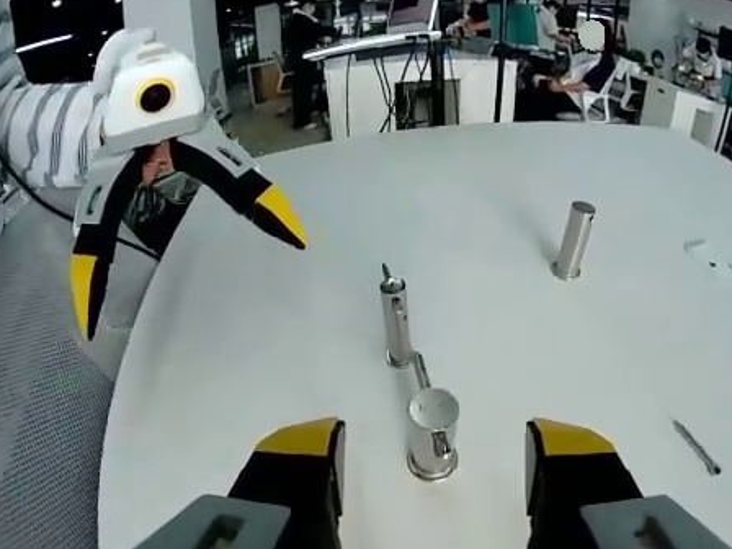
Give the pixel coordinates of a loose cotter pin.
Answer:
(696, 446)

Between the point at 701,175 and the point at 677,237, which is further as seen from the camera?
the point at 701,175

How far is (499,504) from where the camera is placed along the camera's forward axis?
139mm

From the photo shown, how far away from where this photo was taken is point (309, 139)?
10.076 feet

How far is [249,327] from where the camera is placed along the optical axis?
263 millimetres

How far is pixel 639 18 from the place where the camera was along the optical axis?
2.86m

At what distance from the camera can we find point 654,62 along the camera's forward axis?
2.71 meters

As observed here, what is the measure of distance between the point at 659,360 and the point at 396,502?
0.670 feet

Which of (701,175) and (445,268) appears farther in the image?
(701,175)

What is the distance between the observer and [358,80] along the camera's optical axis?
185.7 cm

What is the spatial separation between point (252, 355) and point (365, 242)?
5.96 inches

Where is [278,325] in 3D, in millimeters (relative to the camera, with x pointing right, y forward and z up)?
(-68, 260, -39)

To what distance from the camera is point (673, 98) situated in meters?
1.87

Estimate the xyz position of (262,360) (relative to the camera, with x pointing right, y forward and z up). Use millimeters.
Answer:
(-75, 236, -61)

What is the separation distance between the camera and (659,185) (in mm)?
374

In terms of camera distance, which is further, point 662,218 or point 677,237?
point 662,218

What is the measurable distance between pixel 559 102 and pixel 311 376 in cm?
254.2

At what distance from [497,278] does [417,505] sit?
0.19 m
